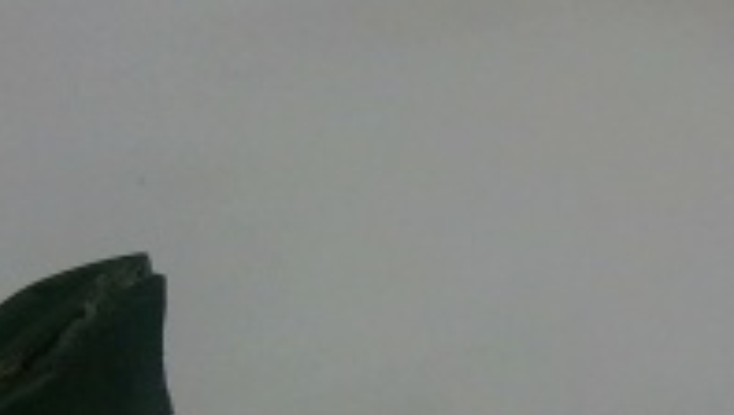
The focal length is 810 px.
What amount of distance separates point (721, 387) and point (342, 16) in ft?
0.65

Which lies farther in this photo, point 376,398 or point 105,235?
point 105,235

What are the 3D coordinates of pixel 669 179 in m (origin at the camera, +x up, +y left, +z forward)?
(0.008, -0.085, 0.219)

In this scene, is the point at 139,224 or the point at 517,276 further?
the point at 139,224

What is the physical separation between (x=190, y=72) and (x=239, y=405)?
0.460 ft

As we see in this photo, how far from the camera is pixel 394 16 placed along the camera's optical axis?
302 mm

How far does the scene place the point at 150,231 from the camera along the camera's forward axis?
22.1cm

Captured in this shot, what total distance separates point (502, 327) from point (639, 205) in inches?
2.30

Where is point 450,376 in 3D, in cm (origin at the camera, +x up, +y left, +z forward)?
(-3.7, -1.9, 17.5)

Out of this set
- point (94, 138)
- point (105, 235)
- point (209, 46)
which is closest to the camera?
point (105, 235)

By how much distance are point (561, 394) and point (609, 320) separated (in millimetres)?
25

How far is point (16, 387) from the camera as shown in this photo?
0.224ft

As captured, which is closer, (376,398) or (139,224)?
(376,398)

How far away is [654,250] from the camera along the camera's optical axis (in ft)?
0.65

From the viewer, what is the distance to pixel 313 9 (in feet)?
1.02

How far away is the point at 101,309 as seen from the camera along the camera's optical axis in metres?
0.08

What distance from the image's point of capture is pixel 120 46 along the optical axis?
29.8 cm

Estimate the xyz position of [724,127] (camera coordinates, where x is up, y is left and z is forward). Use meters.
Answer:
(0.025, -0.110, 0.236)

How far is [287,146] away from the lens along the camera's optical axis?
0.24 meters

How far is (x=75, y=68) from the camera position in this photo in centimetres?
28.8

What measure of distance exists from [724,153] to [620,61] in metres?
0.06

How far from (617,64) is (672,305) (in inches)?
4.37

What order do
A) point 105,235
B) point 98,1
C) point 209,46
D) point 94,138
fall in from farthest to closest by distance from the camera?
1. point 98,1
2. point 209,46
3. point 94,138
4. point 105,235
